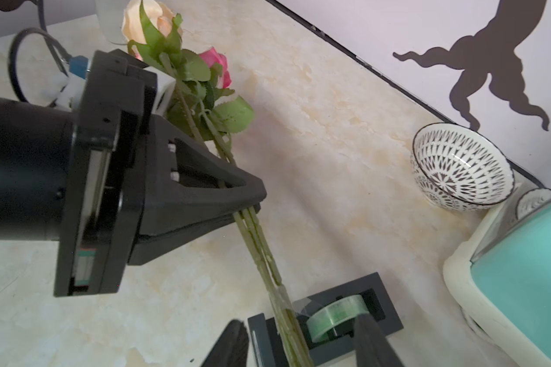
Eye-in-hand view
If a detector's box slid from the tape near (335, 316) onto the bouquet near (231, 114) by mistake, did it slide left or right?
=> left
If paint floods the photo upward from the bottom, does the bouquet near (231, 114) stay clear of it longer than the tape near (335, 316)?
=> yes
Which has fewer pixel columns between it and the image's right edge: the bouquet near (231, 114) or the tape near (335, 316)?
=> the tape
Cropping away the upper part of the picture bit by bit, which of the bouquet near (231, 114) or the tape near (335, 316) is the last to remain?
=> the tape
